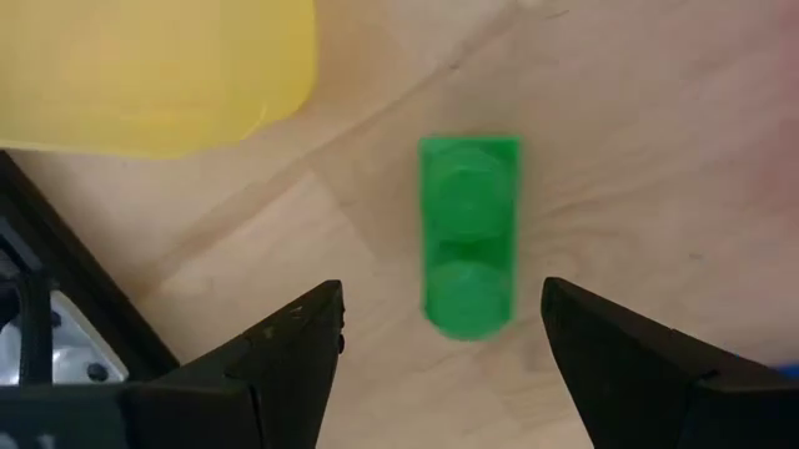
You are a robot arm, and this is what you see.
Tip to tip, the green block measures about 62 mm.
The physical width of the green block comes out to 28 mm.
